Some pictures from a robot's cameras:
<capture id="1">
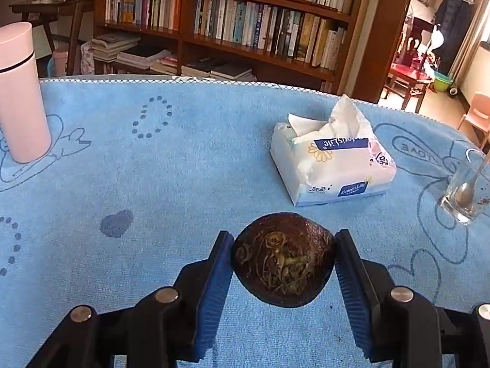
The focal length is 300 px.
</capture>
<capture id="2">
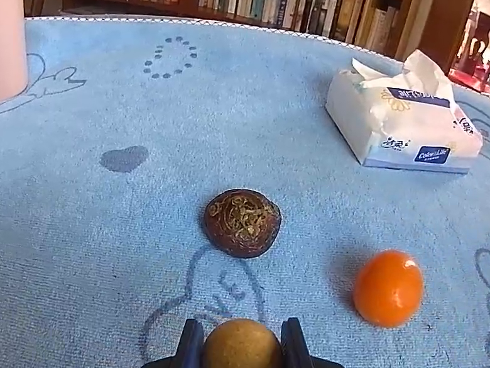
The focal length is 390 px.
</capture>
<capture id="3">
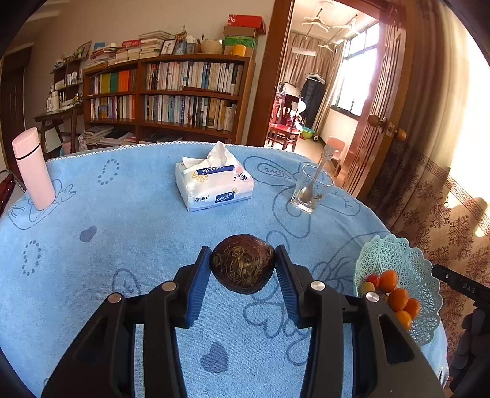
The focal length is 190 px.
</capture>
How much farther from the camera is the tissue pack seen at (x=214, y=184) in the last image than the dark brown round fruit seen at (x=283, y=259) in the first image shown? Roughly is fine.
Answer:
8 inches
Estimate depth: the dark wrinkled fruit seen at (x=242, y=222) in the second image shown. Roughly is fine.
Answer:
About 8 inches
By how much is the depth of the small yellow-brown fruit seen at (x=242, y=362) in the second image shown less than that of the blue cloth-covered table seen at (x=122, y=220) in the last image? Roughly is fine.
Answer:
6 inches
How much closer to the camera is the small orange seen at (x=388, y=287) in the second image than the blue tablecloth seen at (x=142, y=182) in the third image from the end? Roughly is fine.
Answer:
4 inches
